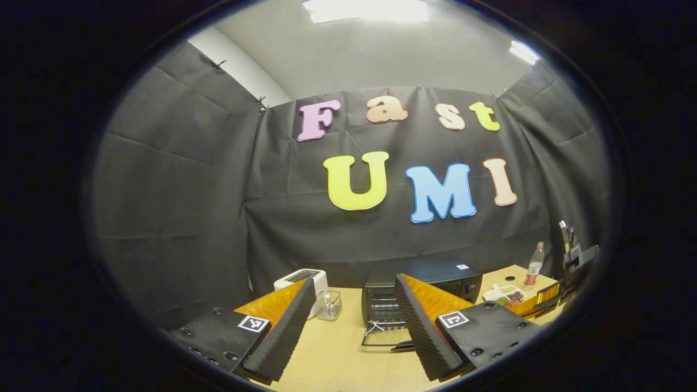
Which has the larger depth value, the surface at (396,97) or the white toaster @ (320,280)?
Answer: the surface at (396,97)
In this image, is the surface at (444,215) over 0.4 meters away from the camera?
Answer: yes
